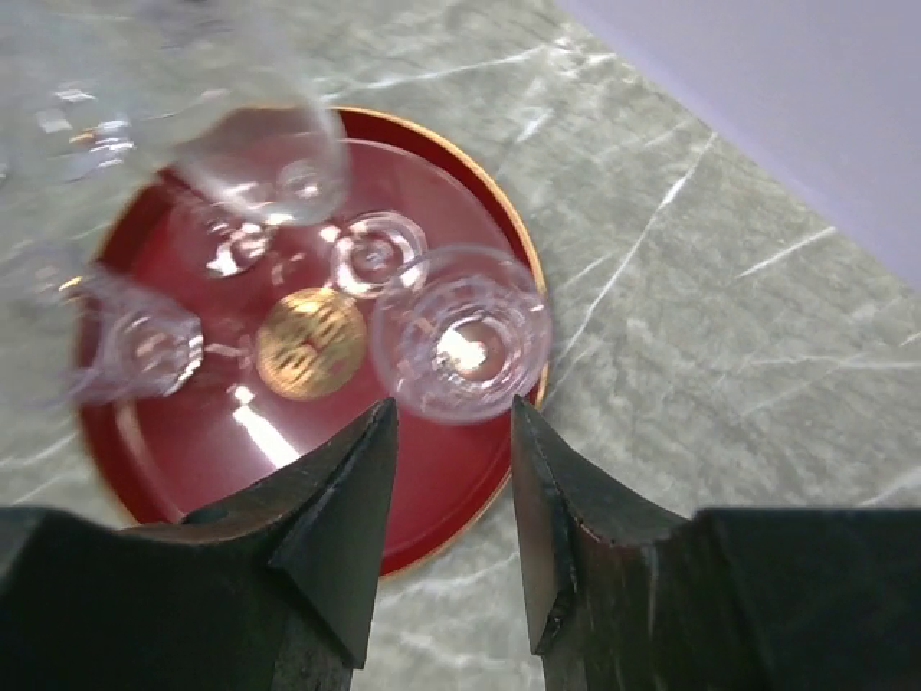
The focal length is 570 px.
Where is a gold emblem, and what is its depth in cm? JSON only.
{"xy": [311, 339], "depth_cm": 36.4}
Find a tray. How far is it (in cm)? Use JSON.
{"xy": [180, 452], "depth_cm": 36.3}
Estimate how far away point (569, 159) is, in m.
0.37
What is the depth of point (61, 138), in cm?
40.9
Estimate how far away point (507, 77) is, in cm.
37.8
